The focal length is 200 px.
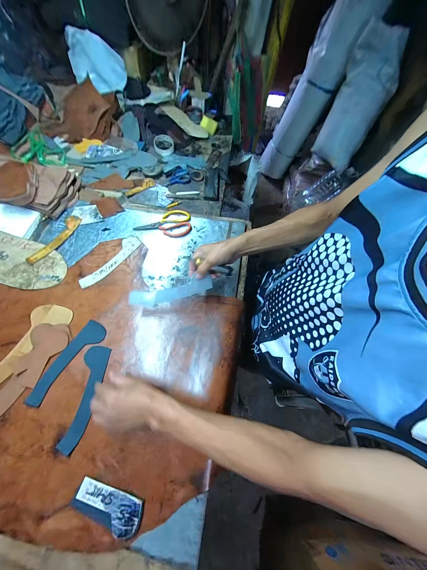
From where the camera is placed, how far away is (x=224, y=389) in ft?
1.462

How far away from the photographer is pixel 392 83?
3.936ft

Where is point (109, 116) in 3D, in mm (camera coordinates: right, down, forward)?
(-445, -720, 838)

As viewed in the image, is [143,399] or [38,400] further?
[38,400]

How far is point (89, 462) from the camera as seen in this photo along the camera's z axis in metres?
0.387

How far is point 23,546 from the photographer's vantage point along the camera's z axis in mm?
346

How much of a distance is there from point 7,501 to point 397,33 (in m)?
2.286

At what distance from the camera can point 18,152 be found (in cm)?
76.4

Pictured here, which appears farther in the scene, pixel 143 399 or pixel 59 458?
pixel 59 458

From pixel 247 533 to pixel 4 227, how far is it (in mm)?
1671

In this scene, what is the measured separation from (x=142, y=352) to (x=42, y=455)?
26.0 centimetres

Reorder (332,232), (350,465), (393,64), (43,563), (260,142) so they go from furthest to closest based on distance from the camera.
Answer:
(260,142) → (393,64) → (43,563) → (332,232) → (350,465)

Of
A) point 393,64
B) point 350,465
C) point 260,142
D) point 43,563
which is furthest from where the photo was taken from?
point 260,142

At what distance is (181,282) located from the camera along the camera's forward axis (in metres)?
0.559

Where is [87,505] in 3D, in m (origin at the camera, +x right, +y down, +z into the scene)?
(-0.230, 0.403, 0.357)

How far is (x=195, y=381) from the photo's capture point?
17.82 inches

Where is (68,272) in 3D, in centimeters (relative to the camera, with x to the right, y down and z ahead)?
(-41.6, -3.4, 55.9)

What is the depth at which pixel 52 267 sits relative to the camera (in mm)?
560

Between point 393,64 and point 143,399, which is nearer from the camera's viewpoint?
point 143,399

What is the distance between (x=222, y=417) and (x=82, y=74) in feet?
4.466

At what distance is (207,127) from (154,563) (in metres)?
1.332

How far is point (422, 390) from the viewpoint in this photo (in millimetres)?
164

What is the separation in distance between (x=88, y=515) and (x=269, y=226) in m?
0.660
